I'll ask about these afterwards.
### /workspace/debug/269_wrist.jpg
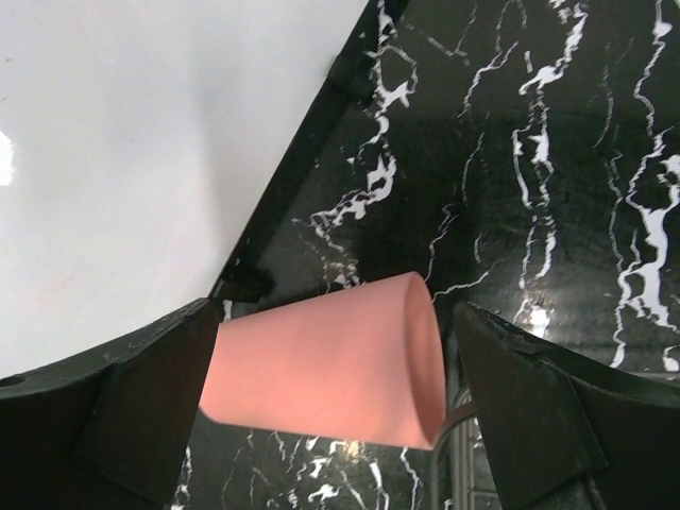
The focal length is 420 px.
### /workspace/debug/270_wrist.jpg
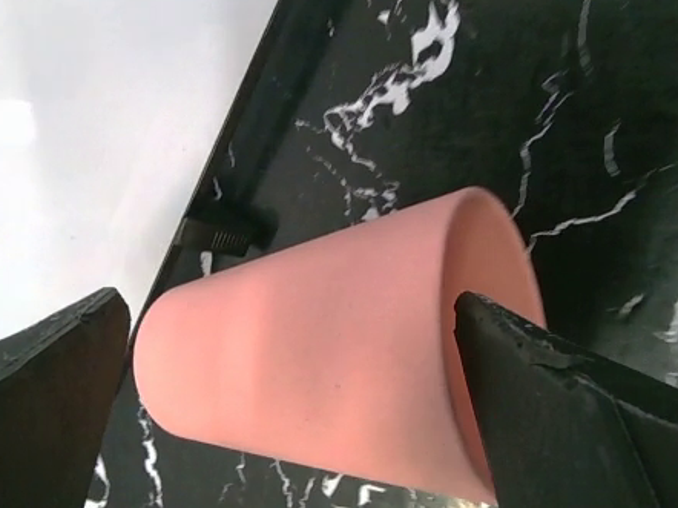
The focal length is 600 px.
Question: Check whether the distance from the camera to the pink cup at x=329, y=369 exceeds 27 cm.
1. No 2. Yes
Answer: 1

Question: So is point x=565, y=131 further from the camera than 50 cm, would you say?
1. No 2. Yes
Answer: 1

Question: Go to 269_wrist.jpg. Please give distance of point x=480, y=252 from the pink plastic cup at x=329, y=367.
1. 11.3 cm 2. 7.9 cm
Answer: 1

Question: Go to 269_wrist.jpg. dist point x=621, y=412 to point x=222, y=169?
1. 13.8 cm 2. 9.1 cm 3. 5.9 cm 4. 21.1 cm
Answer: 4

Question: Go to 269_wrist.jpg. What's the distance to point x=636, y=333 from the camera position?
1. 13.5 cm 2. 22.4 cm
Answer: 2

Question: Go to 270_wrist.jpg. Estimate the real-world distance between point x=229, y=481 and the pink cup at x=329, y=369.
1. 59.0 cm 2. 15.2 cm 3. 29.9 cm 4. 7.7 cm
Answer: 2

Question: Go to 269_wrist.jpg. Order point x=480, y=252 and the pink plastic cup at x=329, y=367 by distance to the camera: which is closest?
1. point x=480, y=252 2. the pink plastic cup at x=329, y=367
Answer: 2

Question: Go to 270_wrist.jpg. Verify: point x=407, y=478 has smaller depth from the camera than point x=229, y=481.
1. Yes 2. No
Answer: 1

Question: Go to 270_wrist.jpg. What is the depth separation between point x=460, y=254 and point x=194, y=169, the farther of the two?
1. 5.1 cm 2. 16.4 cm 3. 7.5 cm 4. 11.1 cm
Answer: 3

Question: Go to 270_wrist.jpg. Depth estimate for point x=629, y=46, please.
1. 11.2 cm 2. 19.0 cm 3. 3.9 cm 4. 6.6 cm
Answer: 2

